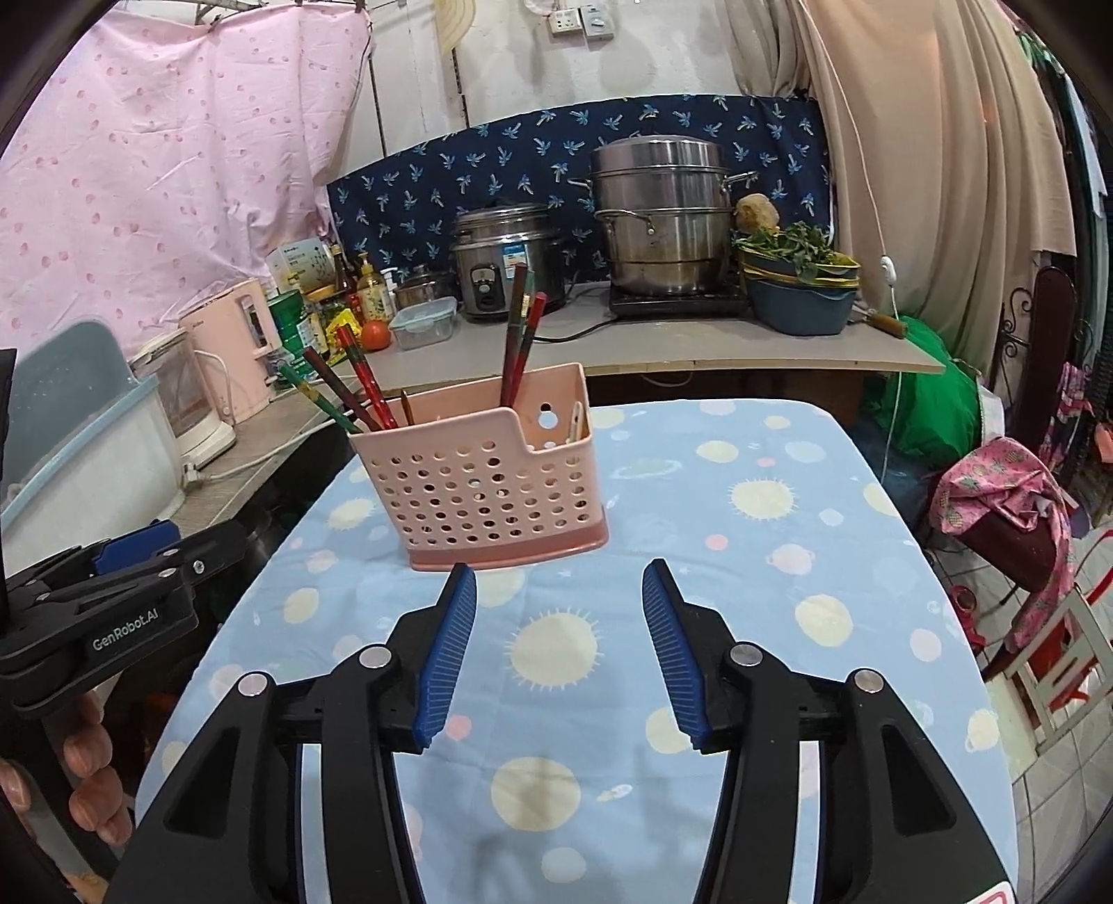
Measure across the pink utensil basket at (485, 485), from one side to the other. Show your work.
True size ≈ 15.9 cm
Edges: (462, 384), (498, 566)
Size in the image = √((498 - 462)² + (566 - 384)²) = 186 px
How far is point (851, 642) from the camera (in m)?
0.234
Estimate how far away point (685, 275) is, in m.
0.738
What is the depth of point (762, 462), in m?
0.423
